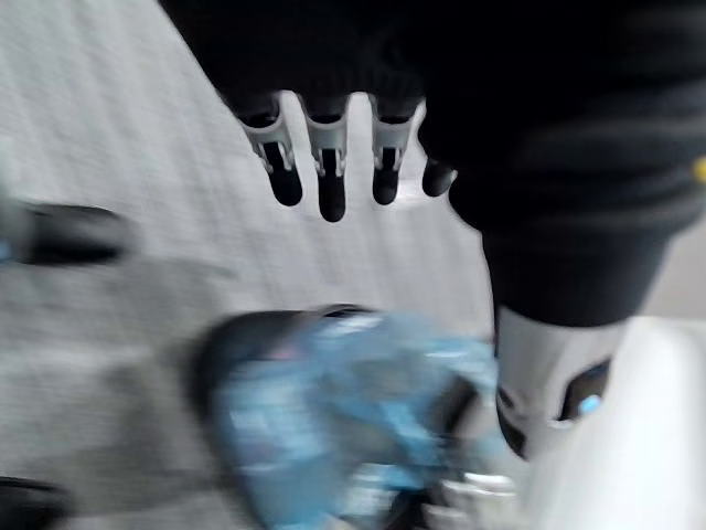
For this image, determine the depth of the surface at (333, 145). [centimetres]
13.9 centimetres
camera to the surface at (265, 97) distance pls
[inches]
3.5 inches
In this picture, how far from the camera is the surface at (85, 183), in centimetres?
41.1 centimetres
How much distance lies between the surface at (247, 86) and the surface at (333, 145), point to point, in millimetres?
68 millimetres
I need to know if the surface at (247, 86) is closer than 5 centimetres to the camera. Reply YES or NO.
NO
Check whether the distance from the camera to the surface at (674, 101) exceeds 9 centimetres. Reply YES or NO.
NO
